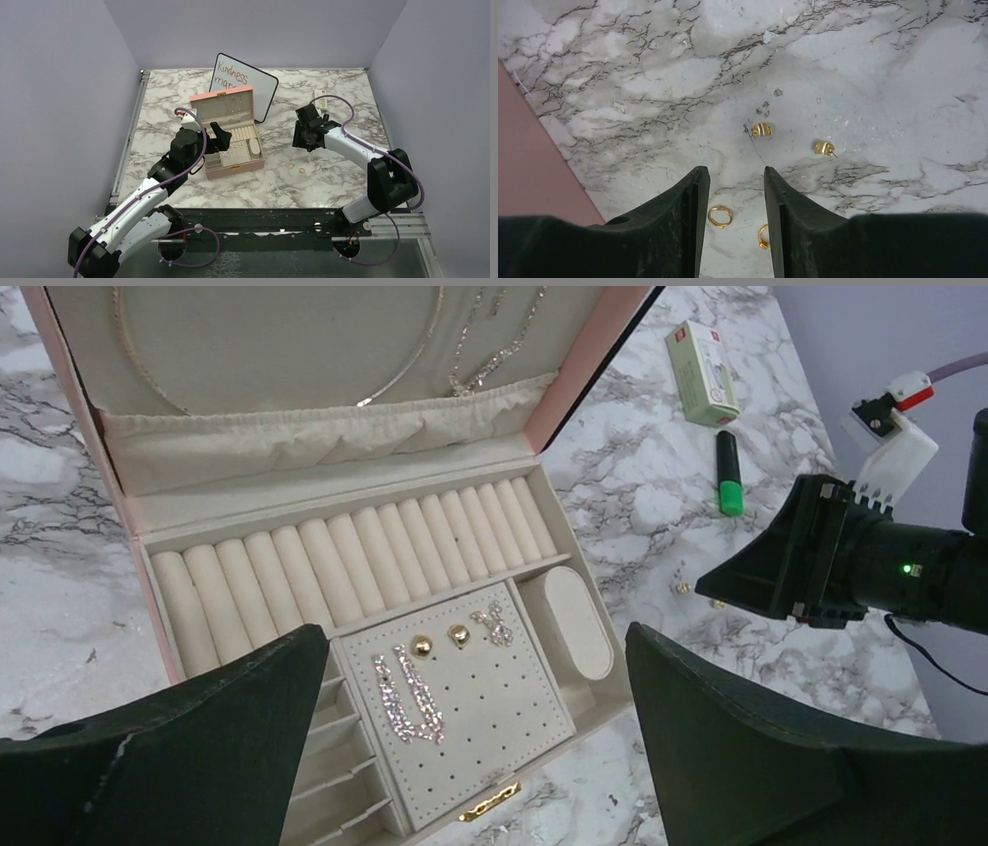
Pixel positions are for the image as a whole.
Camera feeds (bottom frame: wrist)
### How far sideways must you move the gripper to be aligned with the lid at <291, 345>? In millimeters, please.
left by 70 millimeters

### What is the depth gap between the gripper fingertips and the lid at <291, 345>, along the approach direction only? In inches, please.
4.2 inches

